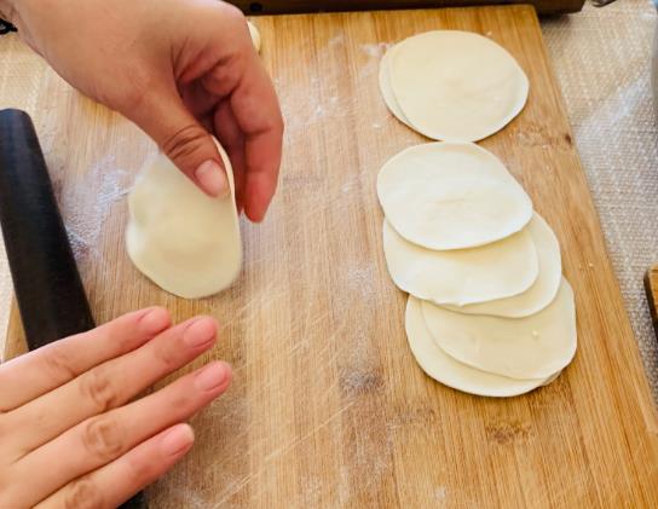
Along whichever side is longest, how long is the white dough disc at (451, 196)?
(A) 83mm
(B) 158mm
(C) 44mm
A
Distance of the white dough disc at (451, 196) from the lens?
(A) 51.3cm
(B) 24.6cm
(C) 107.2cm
A
